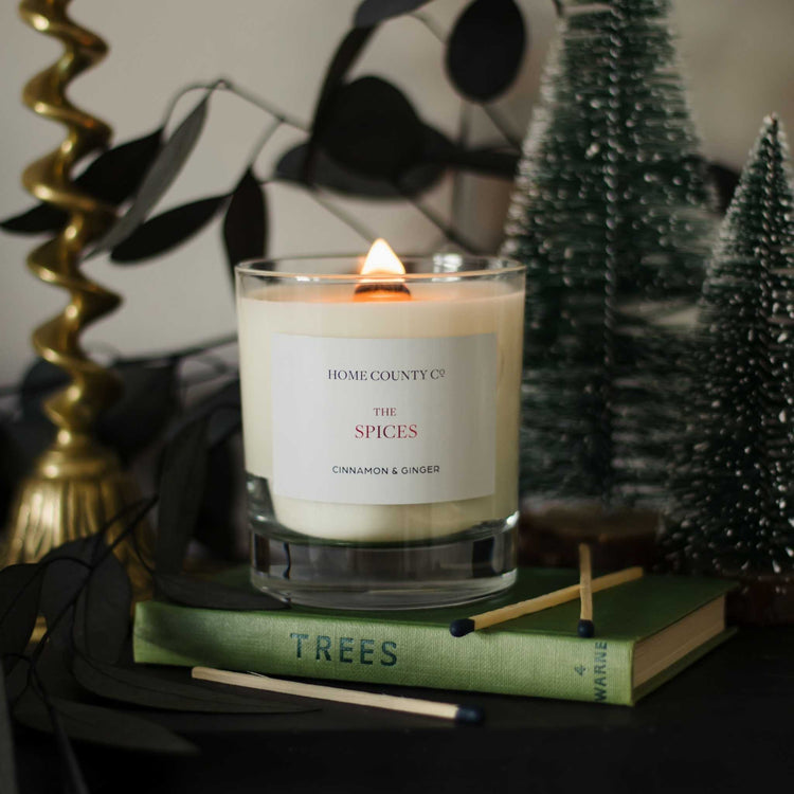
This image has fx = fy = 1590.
The estimated depth of the lit candle from the camera is 45 centimetres.
The estimated depth of the white candle wax from the camera is 45 centimetres.
A string stretched from the lit candle @ (382,399) to the white candle wax @ (382,325) would measure 2 centimetres.
The distance between the lens and the green hardcover book is 44 centimetres.
The distance separating the eucalyptus leaf @ (167,690) and the point at (723,563) is roughly 18 centimetres.
